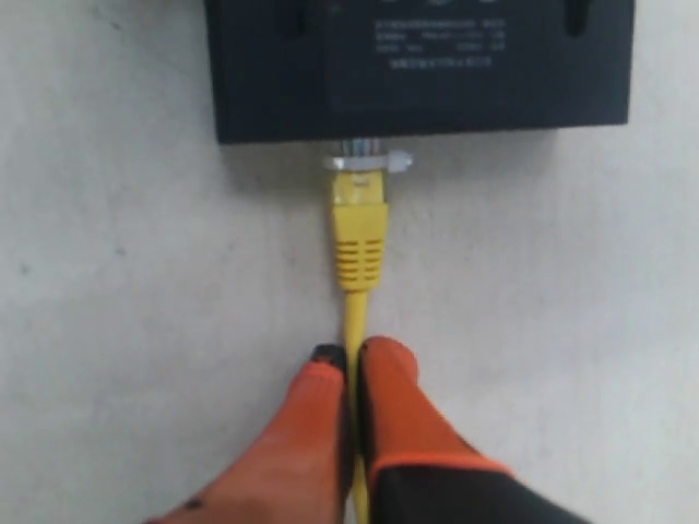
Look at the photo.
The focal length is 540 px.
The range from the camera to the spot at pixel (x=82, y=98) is 10.8cm.
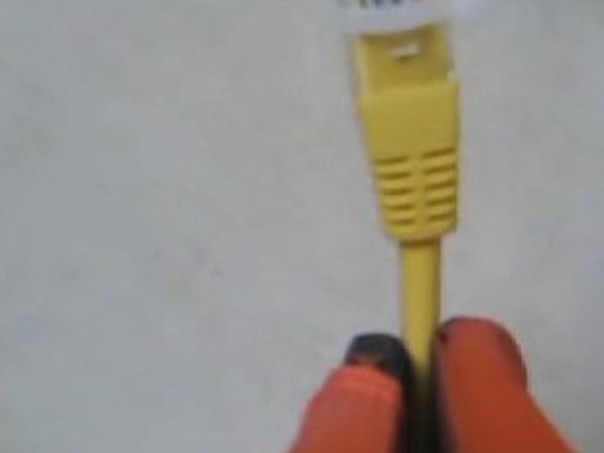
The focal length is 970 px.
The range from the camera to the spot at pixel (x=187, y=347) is 21.4cm.
